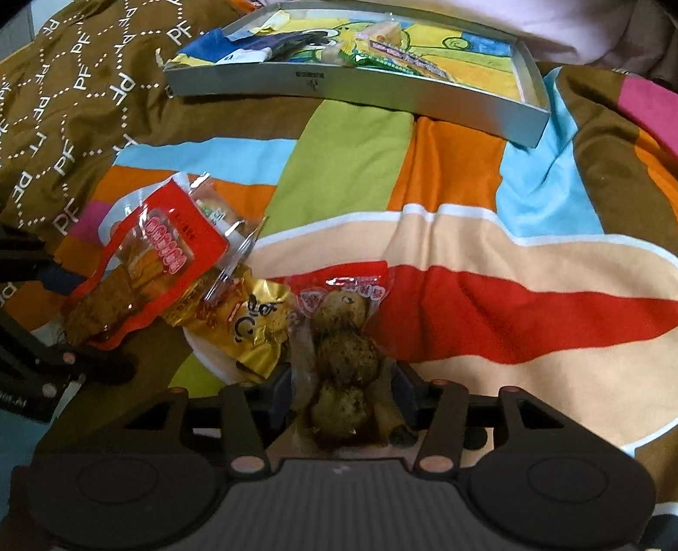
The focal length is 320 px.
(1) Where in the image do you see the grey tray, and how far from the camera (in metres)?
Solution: <384, 90>, 0.209 m
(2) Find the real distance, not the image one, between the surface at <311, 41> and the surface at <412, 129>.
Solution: 0.214 m
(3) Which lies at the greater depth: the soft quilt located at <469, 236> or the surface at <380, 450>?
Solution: The soft quilt located at <469, 236>
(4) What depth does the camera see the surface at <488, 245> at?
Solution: 0.166 m
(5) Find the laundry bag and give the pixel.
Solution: Not in frame
